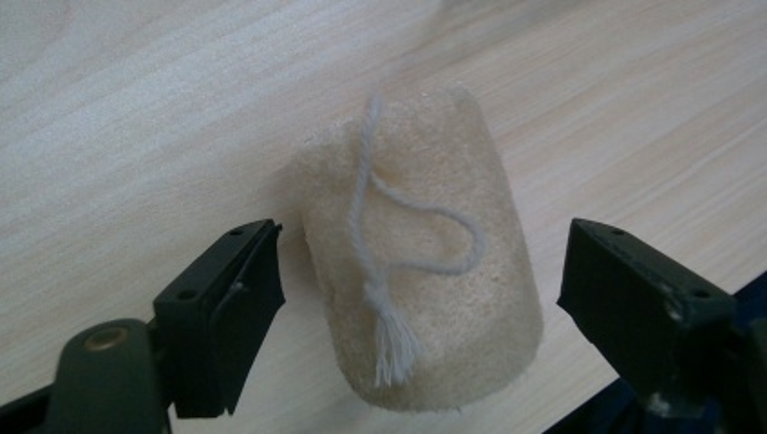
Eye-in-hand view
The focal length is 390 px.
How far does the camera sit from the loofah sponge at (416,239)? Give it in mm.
93 mm
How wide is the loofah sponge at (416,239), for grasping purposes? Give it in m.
0.054 m
